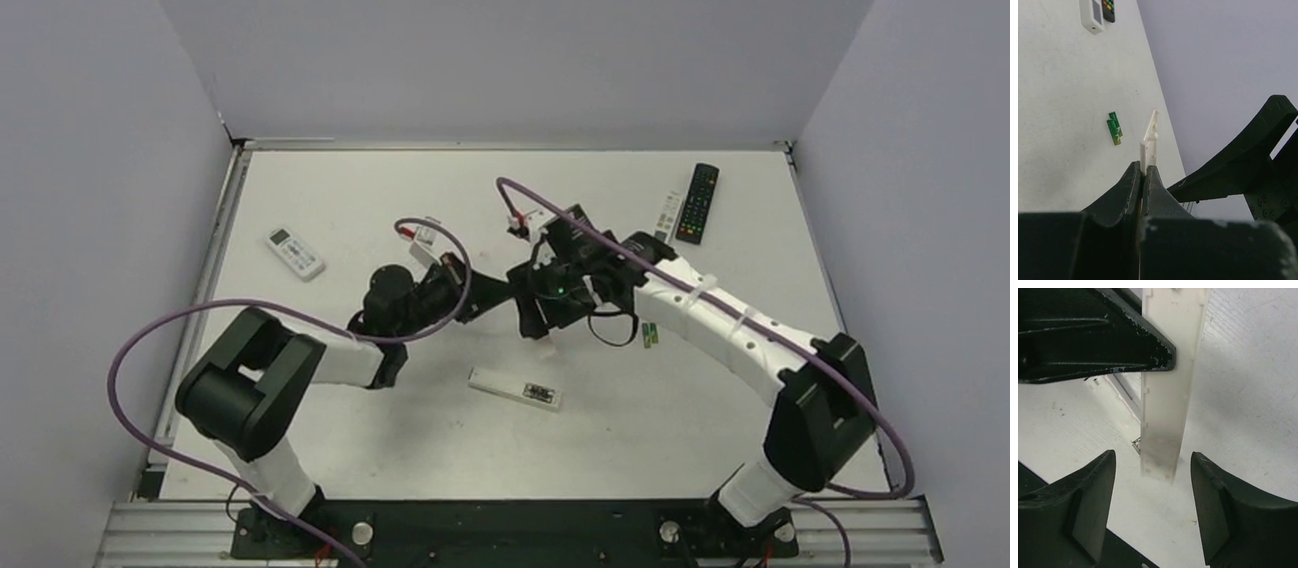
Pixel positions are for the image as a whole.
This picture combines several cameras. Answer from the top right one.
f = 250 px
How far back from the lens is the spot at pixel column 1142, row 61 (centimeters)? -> Estimated at 60cm.
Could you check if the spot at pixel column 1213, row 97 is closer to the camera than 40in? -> Yes
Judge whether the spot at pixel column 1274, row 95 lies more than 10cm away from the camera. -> Yes
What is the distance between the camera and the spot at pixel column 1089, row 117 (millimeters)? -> Approximately 348mm.
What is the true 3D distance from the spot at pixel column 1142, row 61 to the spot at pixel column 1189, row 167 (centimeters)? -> Roughly 37cm in a straight line.
